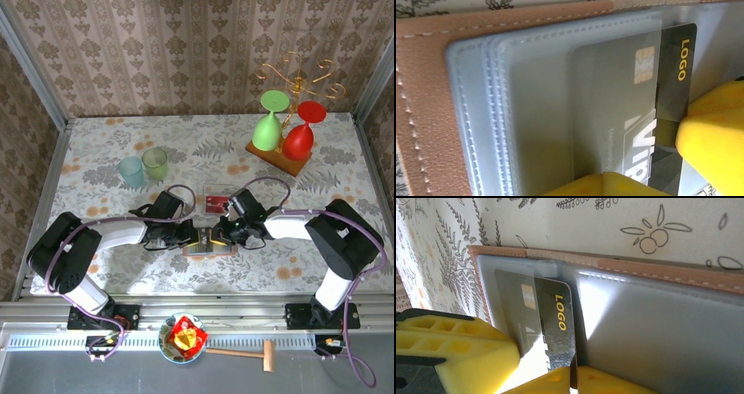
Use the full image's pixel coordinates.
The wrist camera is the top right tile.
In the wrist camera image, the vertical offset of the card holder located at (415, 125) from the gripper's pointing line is 3.5 cm up.
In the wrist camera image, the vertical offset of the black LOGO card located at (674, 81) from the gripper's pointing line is 2.5 cm up.
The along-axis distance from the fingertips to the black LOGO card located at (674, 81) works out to 2.7 cm.
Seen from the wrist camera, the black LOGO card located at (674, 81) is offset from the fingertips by 2.6 cm to the right.
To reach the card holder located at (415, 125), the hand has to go left.
